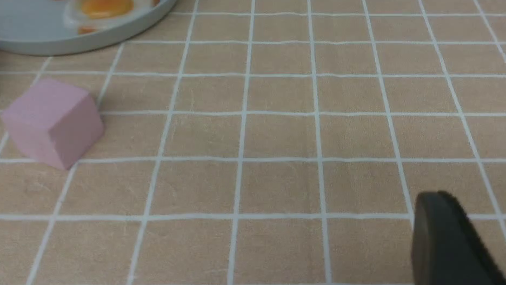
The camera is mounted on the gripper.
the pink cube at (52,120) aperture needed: 5.3 centimeters
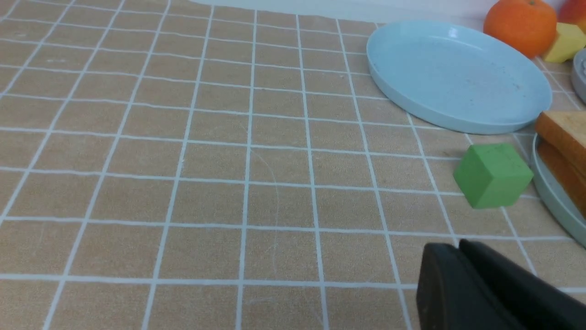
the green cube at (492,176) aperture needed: 4.7 centimeters
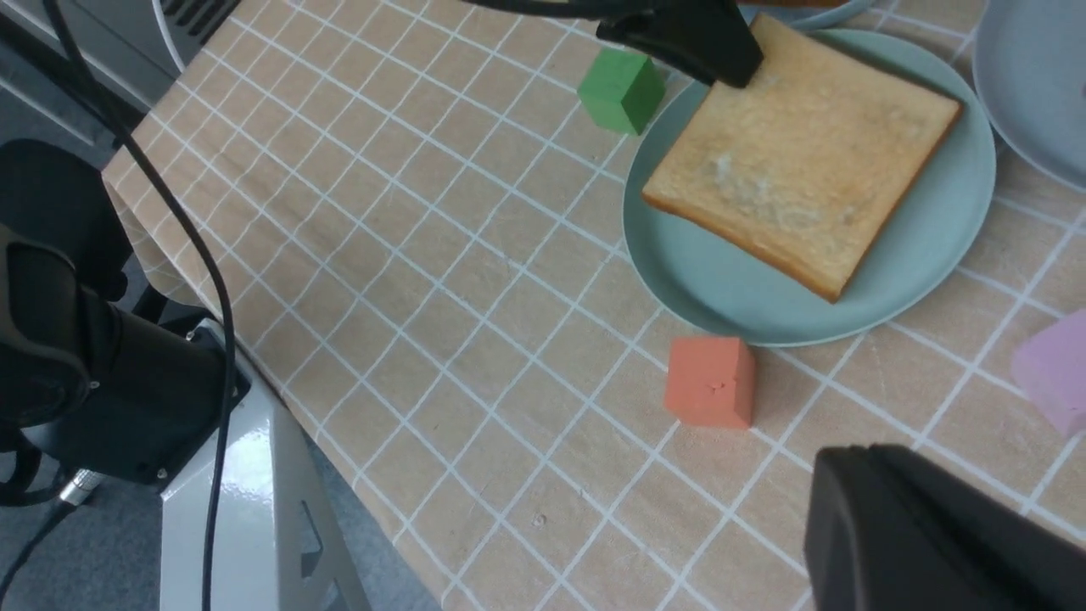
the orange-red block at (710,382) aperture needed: 4.4 centimeters
